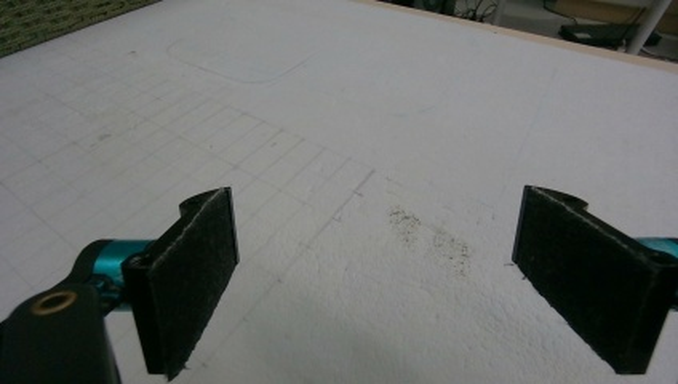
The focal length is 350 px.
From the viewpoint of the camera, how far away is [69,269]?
178 millimetres

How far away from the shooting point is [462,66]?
32.4cm

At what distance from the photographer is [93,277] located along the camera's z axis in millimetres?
68

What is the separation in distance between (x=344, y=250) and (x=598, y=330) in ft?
0.405

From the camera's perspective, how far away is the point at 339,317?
0.522 feet

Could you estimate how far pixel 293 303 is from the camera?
164 millimetres

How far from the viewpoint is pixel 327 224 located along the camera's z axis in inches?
7.72

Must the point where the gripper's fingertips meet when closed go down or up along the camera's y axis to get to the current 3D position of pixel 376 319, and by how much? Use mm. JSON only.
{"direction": "down", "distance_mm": 52}

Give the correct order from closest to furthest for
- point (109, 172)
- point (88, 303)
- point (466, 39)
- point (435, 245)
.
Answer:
point (88, 303) < point (435, 245) < point (109, 172) < point (466, 39)

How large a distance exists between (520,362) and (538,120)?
188 millimetres

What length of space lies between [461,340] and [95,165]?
9.71 inches

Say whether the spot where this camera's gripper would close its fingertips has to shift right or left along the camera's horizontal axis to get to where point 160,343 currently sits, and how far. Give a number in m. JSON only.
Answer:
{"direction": "left", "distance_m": 0.042}

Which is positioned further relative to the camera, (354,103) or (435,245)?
(354,103)

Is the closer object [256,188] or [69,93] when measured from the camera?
[256,188]

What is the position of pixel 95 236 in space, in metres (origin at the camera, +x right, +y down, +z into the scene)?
(-0.136, 0.025, 0.192)

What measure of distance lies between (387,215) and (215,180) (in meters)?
0.111

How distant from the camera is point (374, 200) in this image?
208 millimetres

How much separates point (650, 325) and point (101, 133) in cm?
31.1

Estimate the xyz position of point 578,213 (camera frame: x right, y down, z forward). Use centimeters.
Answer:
(5.4, 0.5, 7.8)

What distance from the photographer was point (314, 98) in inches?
11.30

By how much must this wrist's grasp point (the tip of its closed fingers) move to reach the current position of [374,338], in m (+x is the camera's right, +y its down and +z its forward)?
(0.007, 0.058, 0.040)

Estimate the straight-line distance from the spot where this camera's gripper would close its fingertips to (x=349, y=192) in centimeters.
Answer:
10.1

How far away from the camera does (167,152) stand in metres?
0.241

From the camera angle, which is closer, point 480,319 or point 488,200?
point 480,319

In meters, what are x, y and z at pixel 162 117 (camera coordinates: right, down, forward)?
(-0.138, -0.058, 0.270)

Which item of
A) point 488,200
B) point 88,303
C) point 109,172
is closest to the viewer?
point 88,303

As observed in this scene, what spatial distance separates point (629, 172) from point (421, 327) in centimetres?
18.2
